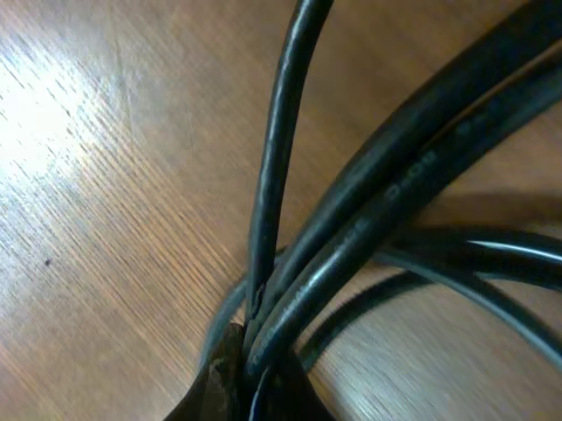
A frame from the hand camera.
From the viewpoint of this photo, the surface at x=272, y=98 is 0.101m away.
The depth of the surface at x=317, y=147 is 0.106m.
Of the surface at x=197, y=394 and the surface at x=305, y=137, the shallower in depth is the surface at x=197, y=394.
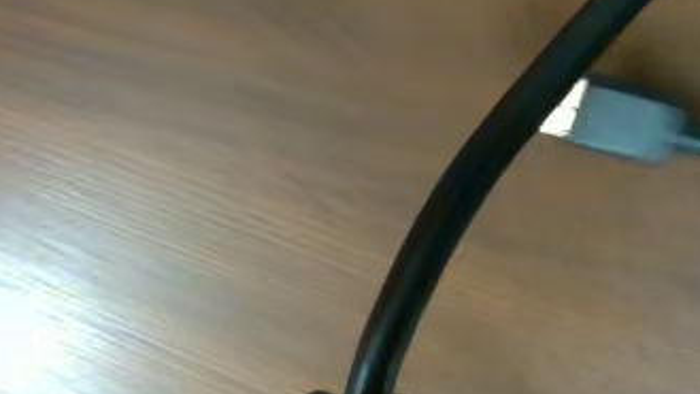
From the viewpoint of this photo, the surface at x=271, y=92 is 0.177m away.
The depth of the surface at x=596, y=109 is 0.140m.
Of the surface at x=62, y=373 and the surface at x=605, y=188, the shallower in depth is the surface at x=605, y=188.
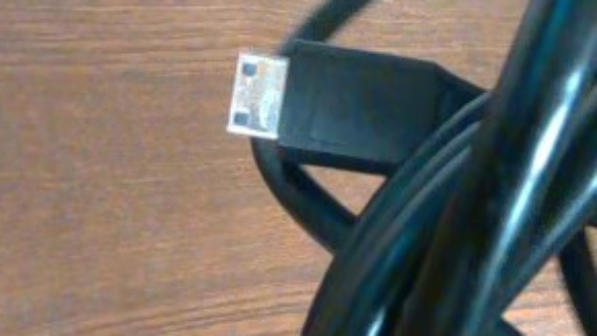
From the viewpoint of this photo, the surface at x=64, y=186 is 0.350m away.
The depth of the surface at x=371, y=34 is 0.434m.
Of the surface at x=178, y=314 and the surface at x=379, y=301, the shallower in depth is the surface at x=379, y=301.
